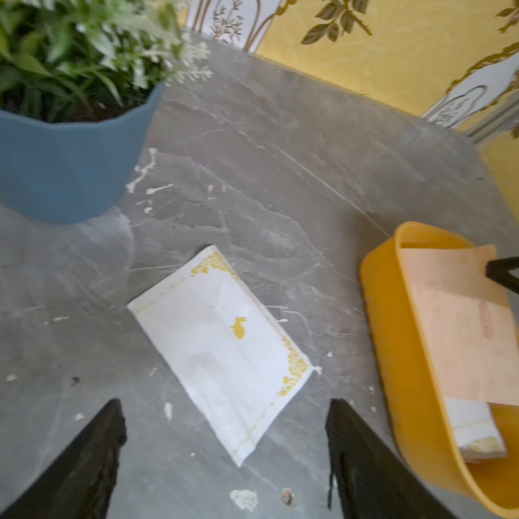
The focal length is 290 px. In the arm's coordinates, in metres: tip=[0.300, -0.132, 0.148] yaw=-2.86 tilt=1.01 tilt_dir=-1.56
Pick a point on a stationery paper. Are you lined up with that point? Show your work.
Stationery paper: at (238, 364)
Going straight down, the gripper lands at: (147, 415)
Gap right in the image: about 0.071 m
Gap up in the image: about 0.035 m
Image right, in the arm's axes = (cos(yaw), sin(yaw)) = (cos(-2.86), sin(-2.86)) = (-0.961, -0.278)
Image up, in the arm's axes = (-sin(yaw), cos(yaw)) = (0.278, -0.961)
Move = gap right * image right + gap up * image up = 0.071 * (-0.961, -0.278) + 0.035 * (0.278, -0.961) = (-0.059, -0.053) m
Goal = tip + move = (0.300, -0.132) + (-0.059, -0.053) = (0.241, -0.185) m
Length of the move = sqrt((-0.059)^2 + (-0.053)^2) = 0.079 m
Lined up (within 0.02 m)? 0.079 >= 0.02, so no
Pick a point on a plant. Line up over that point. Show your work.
Plant: at (51, 60)
Going straight down, the gripper lands at: (147, 415)
Gap right in the image: about -0.079 m
Gap up in the image: about 0.121 m
Image right, in the arm's axes = (cos(yaw), sin(yaw)) = (cos(-2.86), sin(-2.86)) = (-0.961, -0.278)
Image up, in the arm's axes = (-sin(yaw), cos(yaw)) = (0.278, -0.961)
Move = gap right * image right + gap up * image up = -0.079 * (-0.961, -0.278) + 0.121 * (0.278, -0.961) = (0.110, -0.094) m
Goal = tip + move = (0.300, -0.132) + (0.110, -0.094) = (0.410, -0.226) m
Length of the move = sqrt(0.110^2 + (-0.094)^2) = 0.145 m
Lined up before the move (within 0.02 m)? 0.145 >= 0.02, so no
